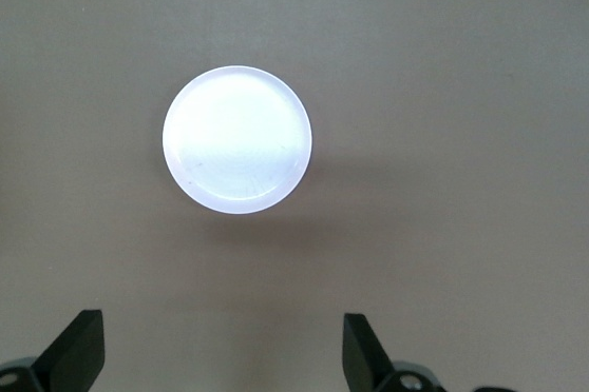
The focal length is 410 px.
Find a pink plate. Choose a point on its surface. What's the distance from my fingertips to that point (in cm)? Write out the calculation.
Where the fingertips would meet: pixel (226, 323), depth: about 16.4 cm
Pink plate: pixel (238, 140), depth: about 51.9 cm
Forward = object depth - fingertip depth = 51.9 - 16.4 = 35.5 cm
Right of the fingertips: about -0.9 cm
Down from the fingertips: about -10.3 cm
Distance = sqrt(forward^2 + right^2 + down^2) = sqrt(35.5^2 + (-0.9)^2 + (-10.3)^2) = 37.0 cm
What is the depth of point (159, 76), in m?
0.510
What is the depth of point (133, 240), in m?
0.557
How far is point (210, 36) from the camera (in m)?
0.498
